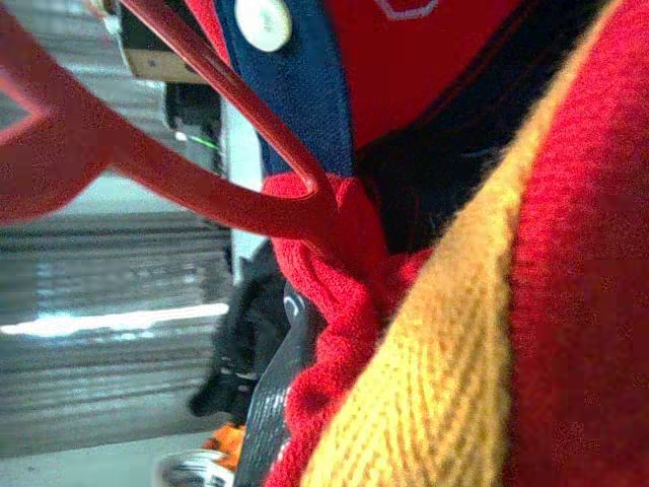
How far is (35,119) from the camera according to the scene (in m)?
0.059

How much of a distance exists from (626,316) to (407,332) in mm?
32

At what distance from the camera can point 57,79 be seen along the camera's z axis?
61mm

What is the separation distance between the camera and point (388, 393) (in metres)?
0.059

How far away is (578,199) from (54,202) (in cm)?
7.6

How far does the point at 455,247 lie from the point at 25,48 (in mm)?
71

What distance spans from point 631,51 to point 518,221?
3.0cm

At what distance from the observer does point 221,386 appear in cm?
62.7

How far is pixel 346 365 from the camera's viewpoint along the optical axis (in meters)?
0.067

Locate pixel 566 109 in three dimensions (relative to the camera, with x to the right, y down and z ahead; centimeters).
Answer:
(3.7, -2.1, 6.5)

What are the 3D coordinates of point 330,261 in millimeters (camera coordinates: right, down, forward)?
(0, 3, 78)

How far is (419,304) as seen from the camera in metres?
0.064

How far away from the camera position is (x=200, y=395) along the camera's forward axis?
639 mm

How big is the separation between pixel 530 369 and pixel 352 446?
2.7 cm

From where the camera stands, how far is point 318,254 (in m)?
0.078

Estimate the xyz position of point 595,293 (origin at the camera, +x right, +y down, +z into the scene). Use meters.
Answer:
(0.038, 0.007, 0.058)

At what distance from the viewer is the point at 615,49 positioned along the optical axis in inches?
2.44

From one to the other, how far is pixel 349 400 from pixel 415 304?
0.060ft
